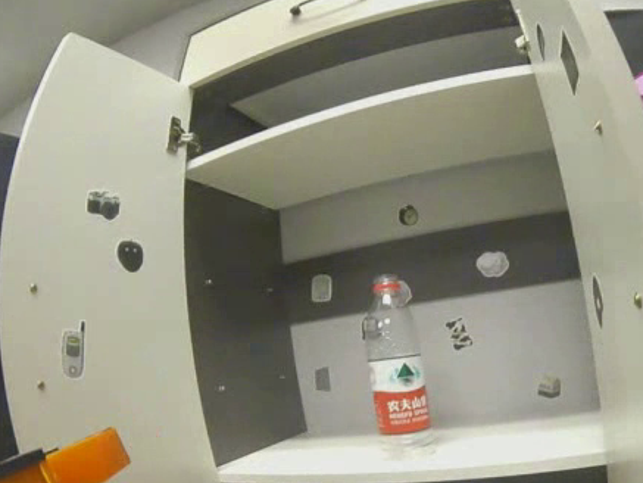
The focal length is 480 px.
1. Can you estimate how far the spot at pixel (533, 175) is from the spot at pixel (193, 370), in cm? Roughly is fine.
Just about 65 cm.
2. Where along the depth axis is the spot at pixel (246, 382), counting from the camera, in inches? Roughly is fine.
Roughly 28 in.
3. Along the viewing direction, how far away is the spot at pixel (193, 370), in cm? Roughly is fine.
About 61 cm from the camera.
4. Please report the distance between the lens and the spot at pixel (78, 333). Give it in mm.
Somewhere near 454 mm.
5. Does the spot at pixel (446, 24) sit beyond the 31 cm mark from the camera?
Yes
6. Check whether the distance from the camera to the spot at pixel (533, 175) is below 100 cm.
Yes
